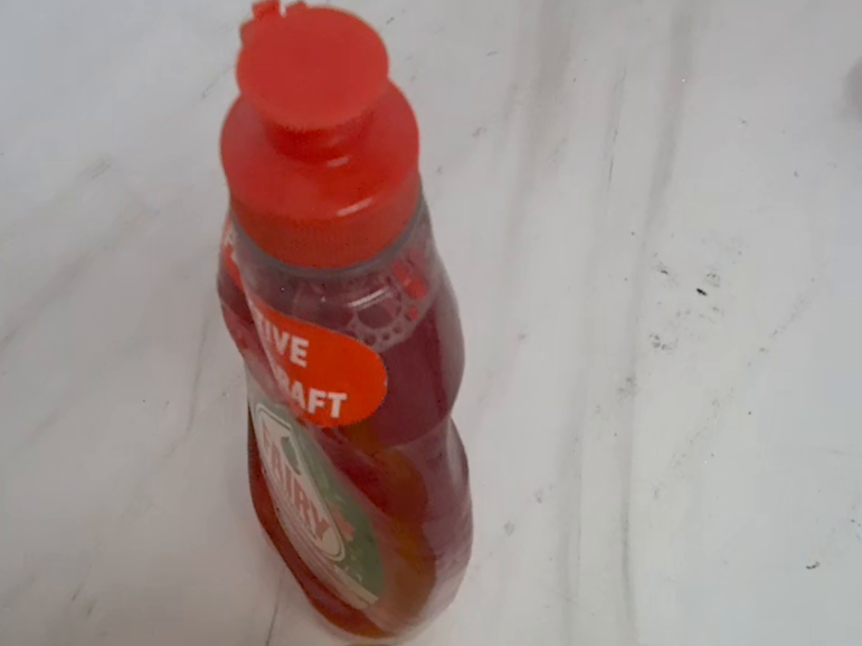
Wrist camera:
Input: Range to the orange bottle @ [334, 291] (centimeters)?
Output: 11.3 cm.
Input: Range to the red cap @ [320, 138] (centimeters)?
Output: 9.7 cm.
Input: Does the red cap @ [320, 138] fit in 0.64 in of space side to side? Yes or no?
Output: No.
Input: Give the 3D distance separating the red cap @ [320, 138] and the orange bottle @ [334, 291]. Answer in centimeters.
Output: 2.3 cm.
